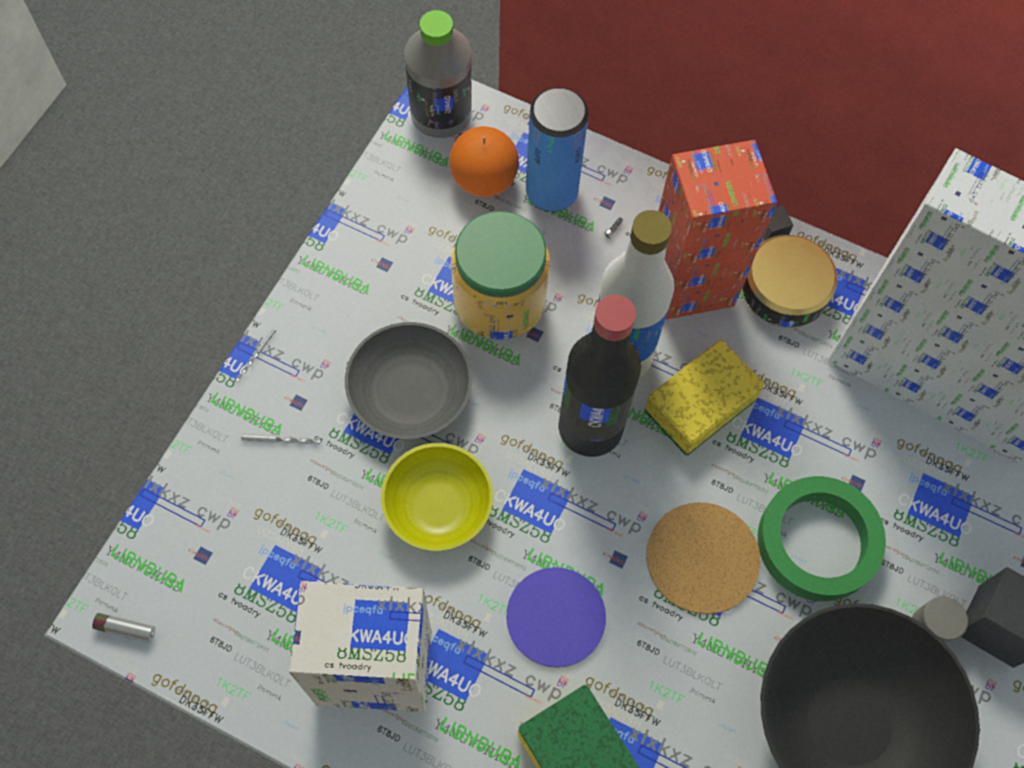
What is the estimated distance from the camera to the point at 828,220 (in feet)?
5.00

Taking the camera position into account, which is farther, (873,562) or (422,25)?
(422,25)

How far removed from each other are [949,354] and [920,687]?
0.28 m

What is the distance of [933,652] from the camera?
99.8 cm

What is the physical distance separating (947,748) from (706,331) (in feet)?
1.37

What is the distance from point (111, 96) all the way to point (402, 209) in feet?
4.20

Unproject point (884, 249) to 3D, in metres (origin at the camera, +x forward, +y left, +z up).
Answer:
(1.520, -0.461, 0.167)

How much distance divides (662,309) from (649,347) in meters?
0.07

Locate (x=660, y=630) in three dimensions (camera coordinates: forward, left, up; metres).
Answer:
(1.047, -0.127, -0.210)

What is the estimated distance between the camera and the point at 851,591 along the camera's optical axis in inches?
40.95

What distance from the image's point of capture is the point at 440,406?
1.12m

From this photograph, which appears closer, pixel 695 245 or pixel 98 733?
pixel 695 245

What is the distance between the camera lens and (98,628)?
1.03m

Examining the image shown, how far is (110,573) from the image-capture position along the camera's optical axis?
1.06 meters

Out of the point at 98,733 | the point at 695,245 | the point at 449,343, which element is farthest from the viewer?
the point at 98,733

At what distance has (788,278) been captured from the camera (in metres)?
1.14

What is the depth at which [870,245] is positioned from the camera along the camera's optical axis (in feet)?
5.01

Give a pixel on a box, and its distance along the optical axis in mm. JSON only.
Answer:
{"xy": [362, 646], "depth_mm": 883}
